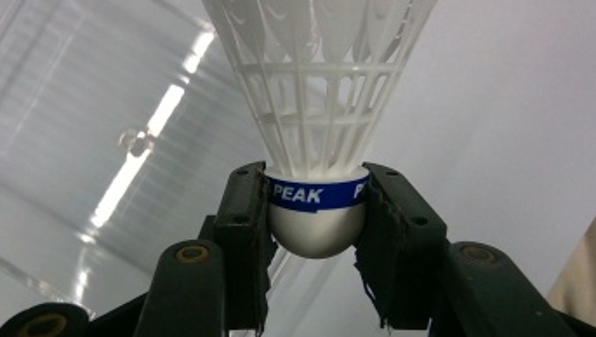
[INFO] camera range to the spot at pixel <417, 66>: 11 inches
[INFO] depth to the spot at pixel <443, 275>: 3 inches
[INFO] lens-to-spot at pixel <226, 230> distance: 3 inches
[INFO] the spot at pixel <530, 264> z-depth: 11 inches
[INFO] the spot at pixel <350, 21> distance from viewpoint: 3 inches
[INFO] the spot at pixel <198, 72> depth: 10 inches
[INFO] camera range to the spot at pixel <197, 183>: 10 inches
